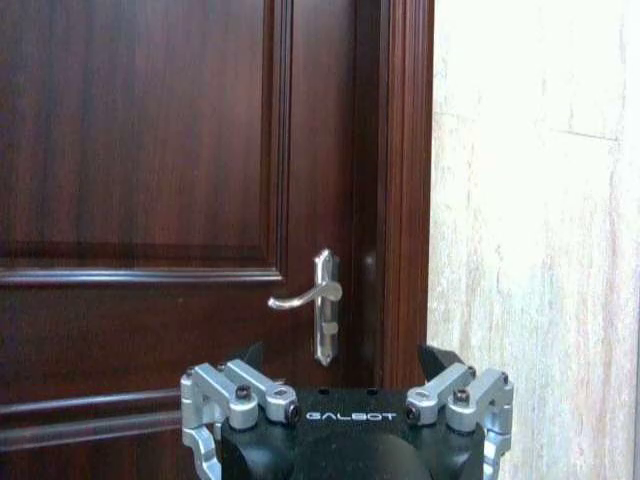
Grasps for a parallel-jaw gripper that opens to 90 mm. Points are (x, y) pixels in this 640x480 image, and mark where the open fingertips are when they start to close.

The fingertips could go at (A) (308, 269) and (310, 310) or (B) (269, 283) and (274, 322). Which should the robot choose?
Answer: A

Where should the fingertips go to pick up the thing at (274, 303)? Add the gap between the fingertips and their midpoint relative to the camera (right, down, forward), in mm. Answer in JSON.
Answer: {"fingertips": [[301, 279], [303, 309]], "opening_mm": 36, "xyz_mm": [-38, 62, 524]}

